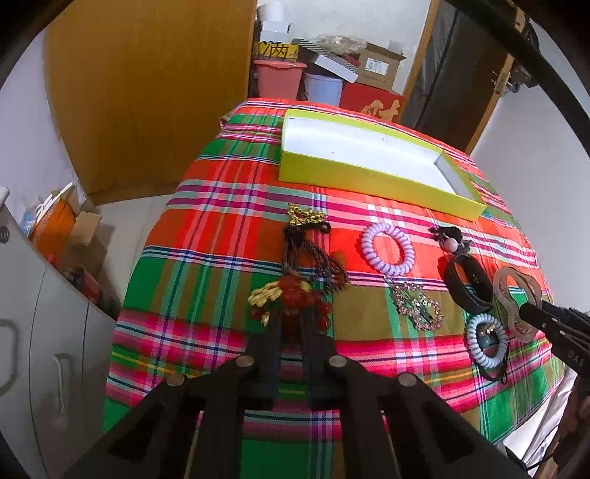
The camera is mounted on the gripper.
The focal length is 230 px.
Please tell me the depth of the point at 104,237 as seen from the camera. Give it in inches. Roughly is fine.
28 in.
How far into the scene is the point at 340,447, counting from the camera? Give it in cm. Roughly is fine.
9 cm.
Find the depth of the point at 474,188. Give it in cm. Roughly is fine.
24 cm.
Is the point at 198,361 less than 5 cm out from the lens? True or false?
False.
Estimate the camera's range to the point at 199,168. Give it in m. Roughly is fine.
0.22 m.
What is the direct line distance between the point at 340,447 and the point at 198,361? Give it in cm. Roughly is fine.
10 cm.
